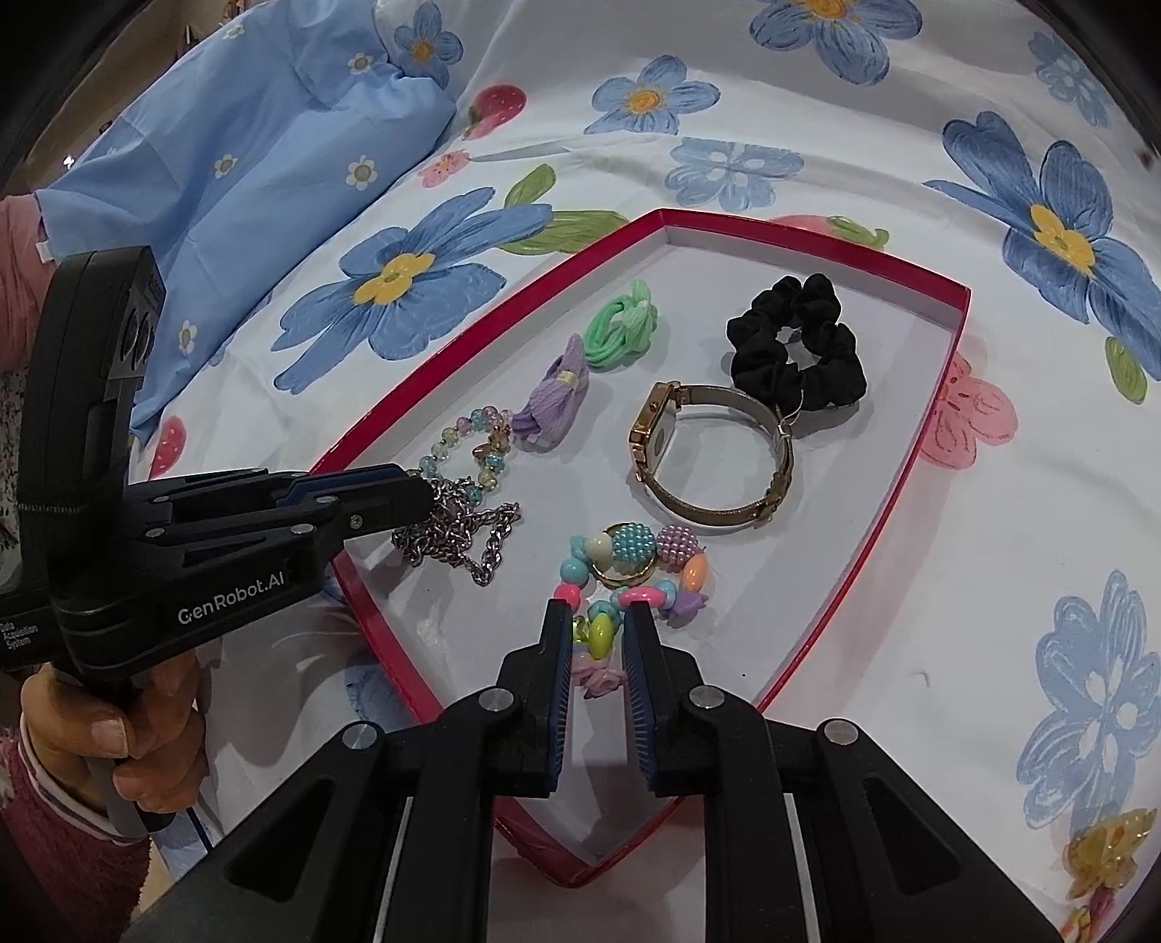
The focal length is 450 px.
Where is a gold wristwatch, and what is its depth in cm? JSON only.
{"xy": [654, 427], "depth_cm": 15.7}
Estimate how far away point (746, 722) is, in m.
0.071
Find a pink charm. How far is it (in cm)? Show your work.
Location: (638, 594)
Opposite edges: (620, 595), (665, 596)
Size in pixels = √((665 - 620)² + (596 - 595)²) = 45 px
Actual size ≈ 1.4 cm
Distance from the camera = focal length × actual size / size in pixels = 450 × 1.4 / 45 = 14.0 cm
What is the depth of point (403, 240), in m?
0.372
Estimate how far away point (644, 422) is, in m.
0.155
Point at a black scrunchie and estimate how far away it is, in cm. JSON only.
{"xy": [763, 371], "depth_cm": 15.8}
